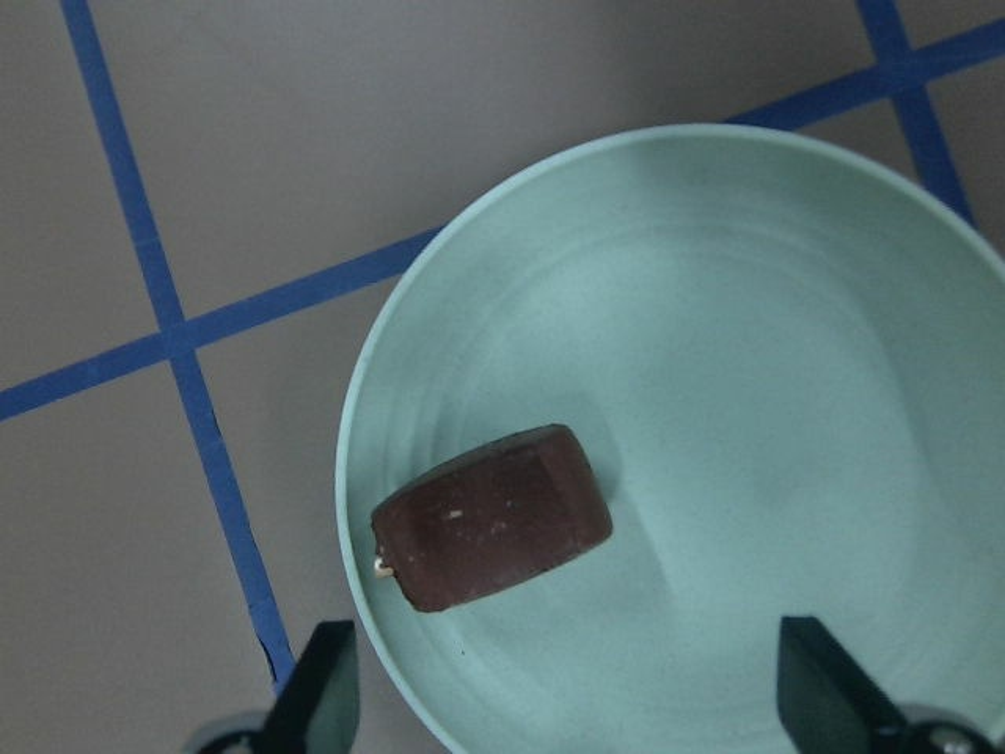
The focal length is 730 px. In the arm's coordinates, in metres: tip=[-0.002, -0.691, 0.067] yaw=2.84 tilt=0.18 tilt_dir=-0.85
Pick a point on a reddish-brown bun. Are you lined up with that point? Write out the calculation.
Reddish-brown bun: pixel (490, 517)
Where the gripper would land: (579, 563)
Error right in the image ≈ -0.020 m
Error up in the image ≈ 0.022 m
Image right, in the arm's axes = (cos(yaw), sin(yaw)) = (cos(2.84), sin(2.84)) = (-0.955, 0.297)
Image up, in the arm's axes = (-sin(yaw), cos(yaw)) = (-0.297, -0.955)
Move = error right × image right + error up × image up = -0.020 × (-0.955, 0.297) + 0.022 × (-0.297, -0.955) = (0.013, -0.027) m
Goal = tip + move = (-0.002, -0.691) + (0.013, -0.027) = (0.011, -0.718) m
Distance to move = √(0.013² + (-0.027)²) = 0.030 m
Lined up (within 0.02 m)? 0.030 ≥ 0.02, so no
